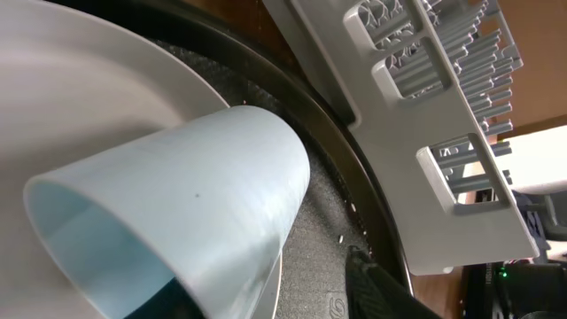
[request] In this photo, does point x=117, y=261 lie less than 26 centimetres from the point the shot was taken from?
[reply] Yes.
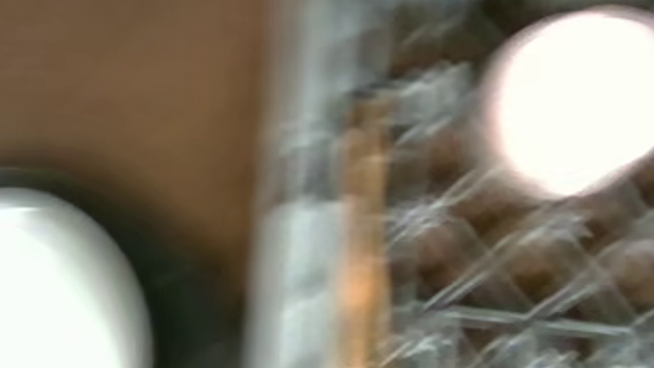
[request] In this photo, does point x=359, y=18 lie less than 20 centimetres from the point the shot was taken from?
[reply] No.
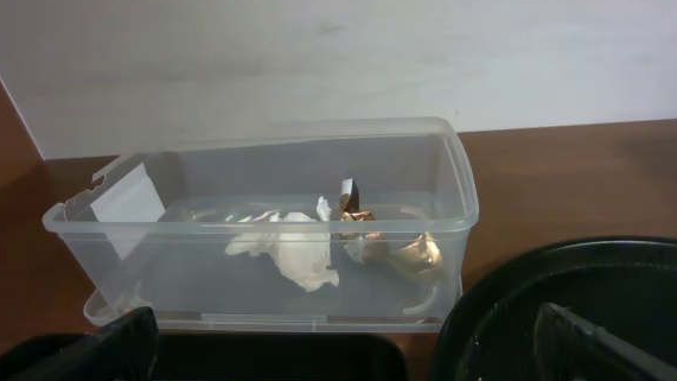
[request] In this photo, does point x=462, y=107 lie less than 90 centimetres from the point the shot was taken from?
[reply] Yes.
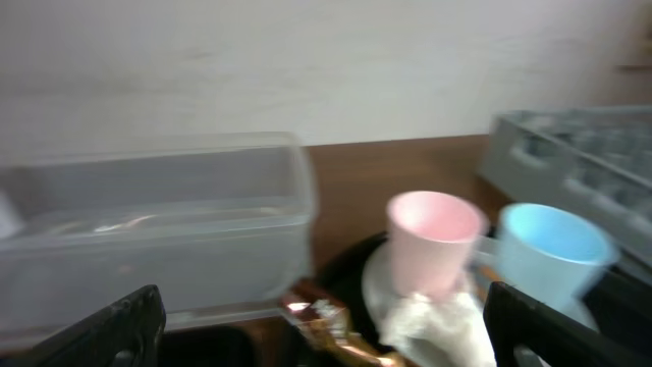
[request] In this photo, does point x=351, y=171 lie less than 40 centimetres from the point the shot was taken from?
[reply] No.
